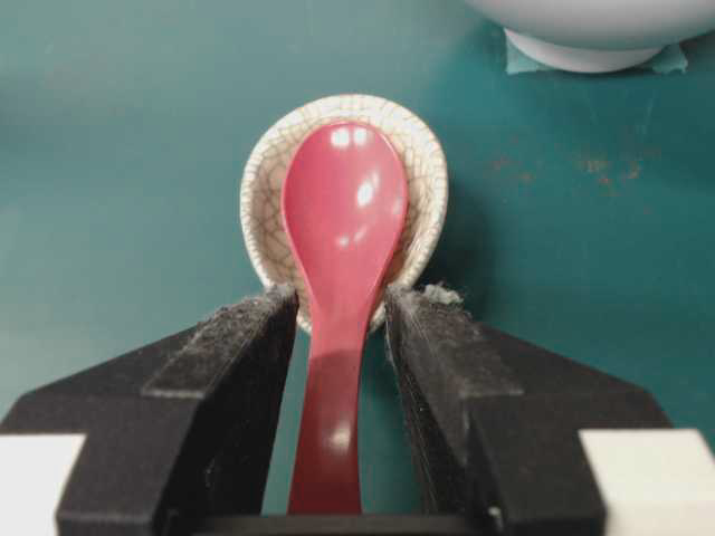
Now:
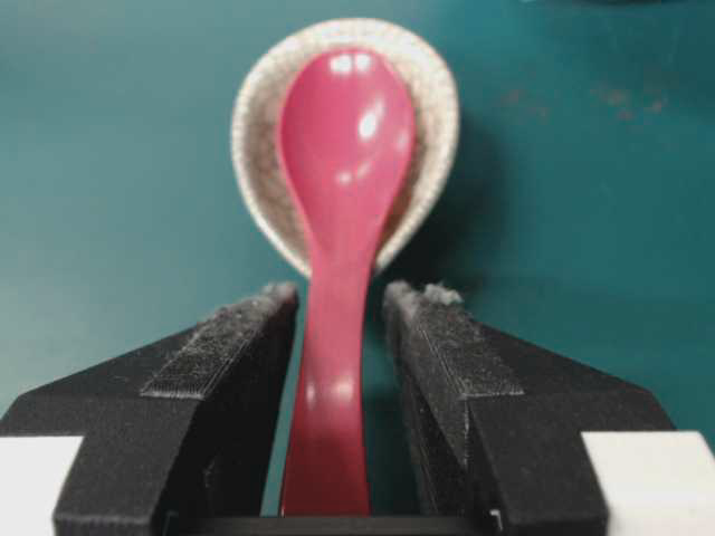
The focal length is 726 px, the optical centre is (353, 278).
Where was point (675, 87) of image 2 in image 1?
[649, 156]
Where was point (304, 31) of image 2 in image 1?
[307, 106]
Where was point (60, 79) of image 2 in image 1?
[81, 148]
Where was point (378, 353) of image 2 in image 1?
[374, 404]
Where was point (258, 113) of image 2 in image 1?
[264, 180]
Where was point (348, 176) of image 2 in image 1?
[346, 240]
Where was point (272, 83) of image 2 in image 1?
[276, 153]
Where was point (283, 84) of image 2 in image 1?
[287, 154]
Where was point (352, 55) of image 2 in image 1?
[351, 128]
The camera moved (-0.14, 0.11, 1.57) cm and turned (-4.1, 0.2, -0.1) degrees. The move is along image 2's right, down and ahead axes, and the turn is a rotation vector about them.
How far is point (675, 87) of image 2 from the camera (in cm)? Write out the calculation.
In image 1: (649, 156)
Lens distortion: small
With the camera's turn undone = (649, 156) rotated by (4.1, -0.2, 0.1) degrees = (651, 103)
Shift in x = 651 - 675 = -24 px
Pixels from centre = 651 - 353 = 298 px
Depth = (focal length * move right - pixels from centre * move ahead) / shift = (726 * (-0.14) - 298 * 1.57) / (-24) = (-101.64 - 467.86) / (-24) = -569.5 / (-24) = 23.7 cm
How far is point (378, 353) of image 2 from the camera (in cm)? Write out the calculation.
In image 1: (374, 404)
Lens distortion: small
With the camera's turn undone = (374, 404) rotated by (4.1, -0.2, 0.1) degrees = (371, 351)
Shift in x = 371 - 378 = -7 px, too small to triangulate
Estimated depth ≈ 19.4 cm
